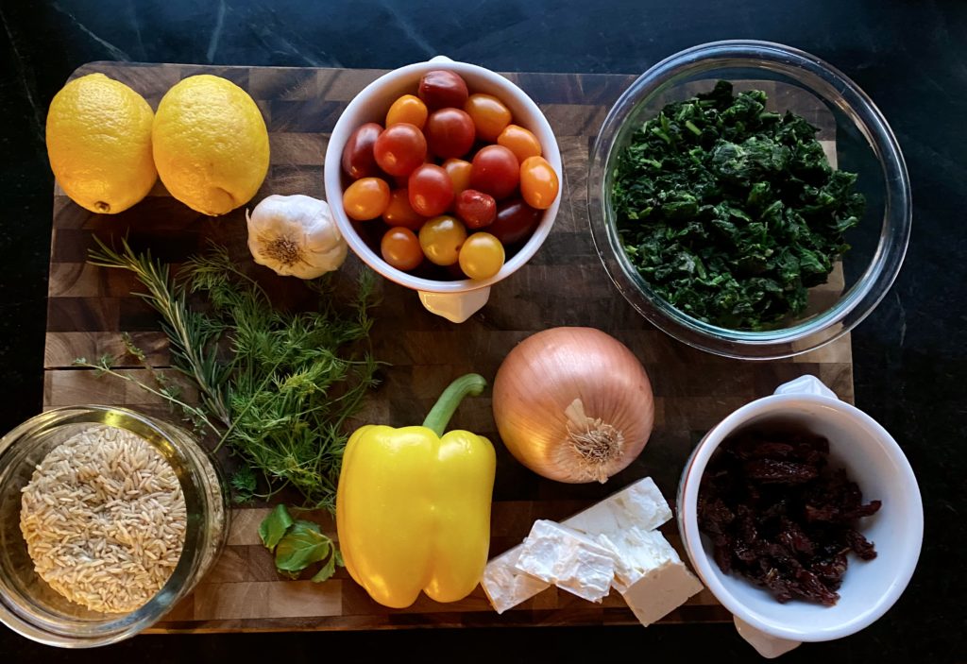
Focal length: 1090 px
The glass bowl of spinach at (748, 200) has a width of 17.5 centimetres.
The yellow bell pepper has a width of 8.1 centimetres.
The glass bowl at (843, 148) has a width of 17.8 centimetres.
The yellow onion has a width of 8.6 centimetres.
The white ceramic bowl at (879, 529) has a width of 12.8 centimetres.
